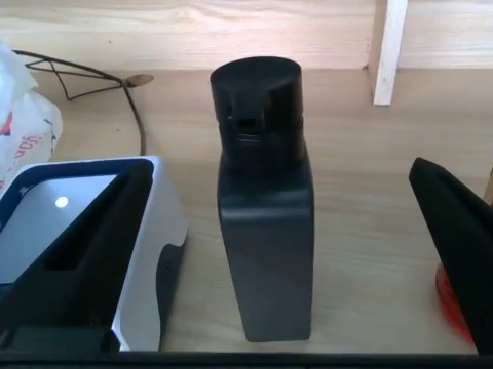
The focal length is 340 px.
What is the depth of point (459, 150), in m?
0.301
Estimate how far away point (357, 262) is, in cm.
22.4
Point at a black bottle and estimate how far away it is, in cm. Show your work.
Pixel: (265, 246)
Edge pixels: (217, 202), (313, 196)
Span in the image = √((313 − 217)² + (202 − 196)²) = 96 px
True span ≈ 3.4 cm
Depth = focal length × true span / span in the image = 340 × 3.4 / 96 = 12.0 cm
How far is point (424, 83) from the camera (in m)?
0.402
